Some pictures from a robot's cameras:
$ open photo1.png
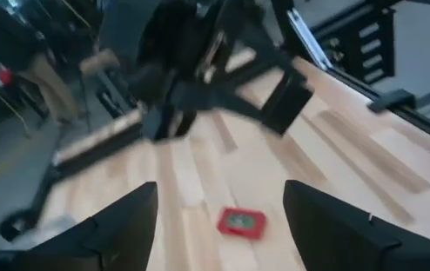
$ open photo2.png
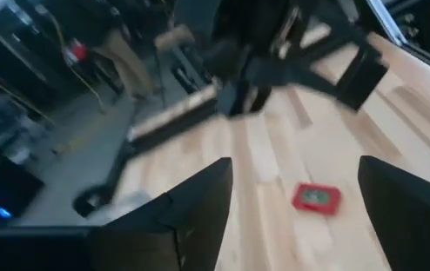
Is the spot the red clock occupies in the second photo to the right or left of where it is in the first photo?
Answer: right
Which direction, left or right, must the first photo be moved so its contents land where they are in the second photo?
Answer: right
